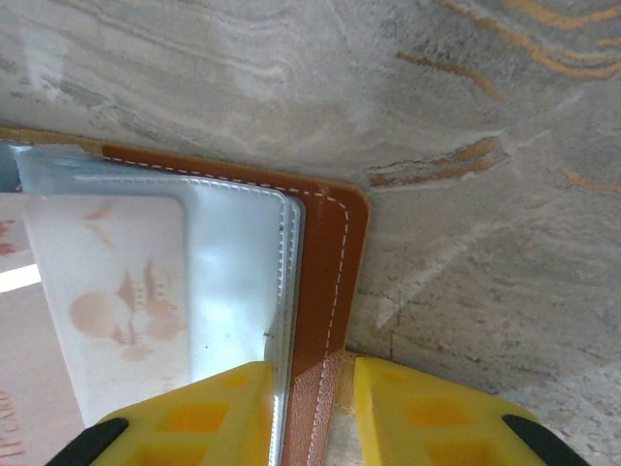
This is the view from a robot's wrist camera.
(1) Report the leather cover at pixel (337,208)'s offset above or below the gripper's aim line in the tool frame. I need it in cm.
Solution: 4.4 cm up.
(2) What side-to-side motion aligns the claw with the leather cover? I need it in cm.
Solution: 0.4 cm right.
